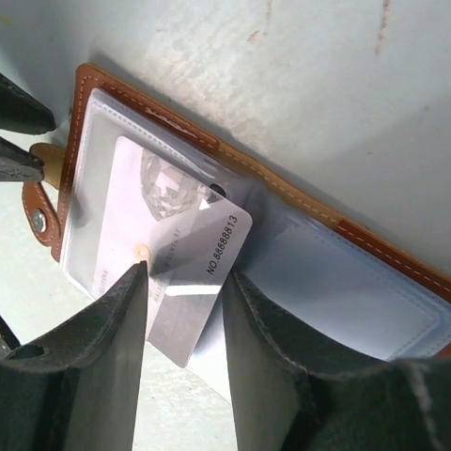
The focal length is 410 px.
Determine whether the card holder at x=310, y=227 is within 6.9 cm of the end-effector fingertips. yes
